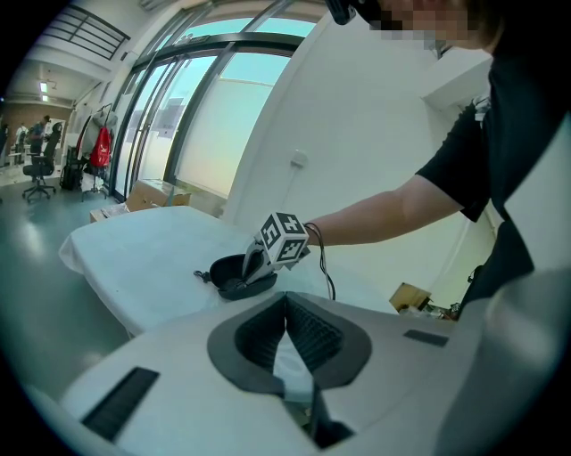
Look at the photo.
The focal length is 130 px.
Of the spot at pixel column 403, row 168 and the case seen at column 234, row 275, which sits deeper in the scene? Of the spot at pixel column 403, row 168 and the case seen at column 234, row 275, the one sitting further away is the spot at pixel column 403, row 168.
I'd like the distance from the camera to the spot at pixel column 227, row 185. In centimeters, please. The spot at pixel column 227, row 185 sits 127.9 cm from the camera.
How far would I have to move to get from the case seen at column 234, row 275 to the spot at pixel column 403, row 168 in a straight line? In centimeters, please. A straight line from the case seen at column 234, row 275 to the spot at pixel column 403, row 168 would be 126.7 cm long.
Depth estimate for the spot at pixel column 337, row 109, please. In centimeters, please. The spot at pixel column 337, row 109 sits 74.1 cm from the camera.
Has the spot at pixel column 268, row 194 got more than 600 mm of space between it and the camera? Yes
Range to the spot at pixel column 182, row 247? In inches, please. The spot at pixel column 182, row 247 is at a depth of 14.6 in.
